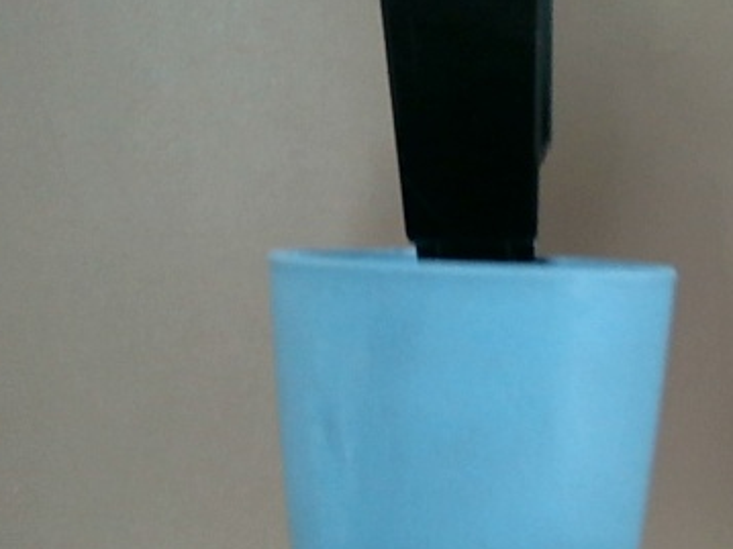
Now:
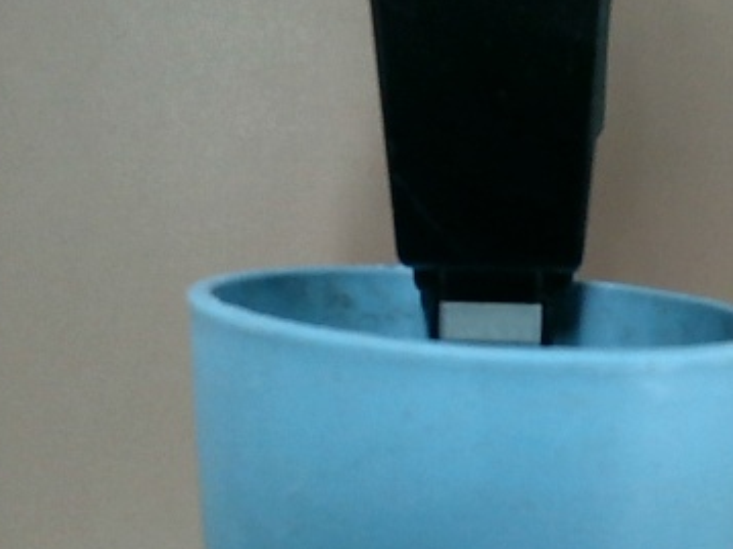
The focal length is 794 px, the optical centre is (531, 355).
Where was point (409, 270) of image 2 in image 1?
[414, 249]
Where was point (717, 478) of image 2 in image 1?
[611, 370]
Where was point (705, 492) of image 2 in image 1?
[602, 378]
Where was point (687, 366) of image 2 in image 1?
[582, 291]
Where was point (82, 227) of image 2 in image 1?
[120, 253]
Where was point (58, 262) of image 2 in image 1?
[99, 284]
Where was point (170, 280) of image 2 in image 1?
[198, 298]
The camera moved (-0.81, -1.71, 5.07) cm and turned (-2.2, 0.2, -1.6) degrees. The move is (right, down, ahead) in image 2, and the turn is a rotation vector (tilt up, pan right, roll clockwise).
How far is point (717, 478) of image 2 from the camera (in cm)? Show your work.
Match in image 1: (611, 370)
Lens distortion: small
With the camera's turn undone = (611, 370) rotated by (2.2, -0.2, 1.6) degrees = (608, 342)
Disparity in y = 342 − 478 = -136 px
Pixels from centre = 342 − 355 = -13 px
Depth = (focal length × move down − pixels from centre × move ahead) / disparity = (794 × (-1.71) − (-13) × 5.07) / (-136) = (-1357.74 − (-65.91)) / (-136) = -1291.83 / (-136) = 9.5 cm
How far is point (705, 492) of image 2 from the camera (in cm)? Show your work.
Match in image 1: (602, 378)
Lens distortion: small
With the camera's turn undone = (602, 378) rotated by (2.2, -0.2, 1.6) degrees = (599, 349)
Disparity in y = 349 − 492 = -143 px
Pixels from centre = 349 − 355 = -6 px
Depth = (focal length × move down − pixels from centre × move ahead) / disparity = (794 × (-1.71) − (-6) × 5.07) / (-143) = (-1357.74 − (-30.42)) / (-143) = -1327.32 / (-143) = 9.3 cm
